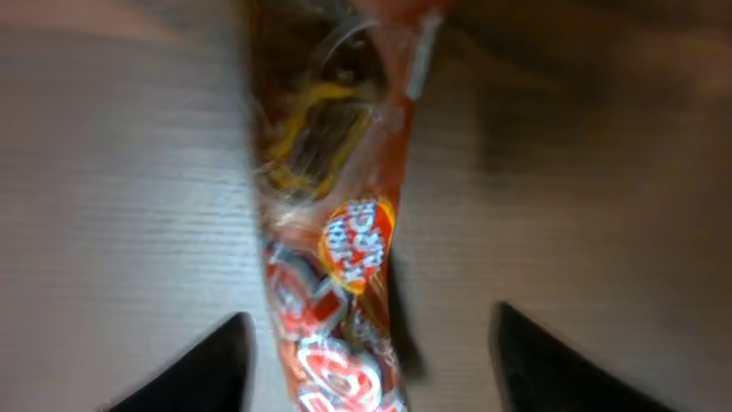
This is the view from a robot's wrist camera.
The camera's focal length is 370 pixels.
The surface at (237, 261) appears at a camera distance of 127 mm.
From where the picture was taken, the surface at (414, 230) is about 128 mm away.
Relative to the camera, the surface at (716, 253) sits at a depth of 144 mm.
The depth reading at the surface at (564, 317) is 151 mm.
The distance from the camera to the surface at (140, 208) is 116 mm.
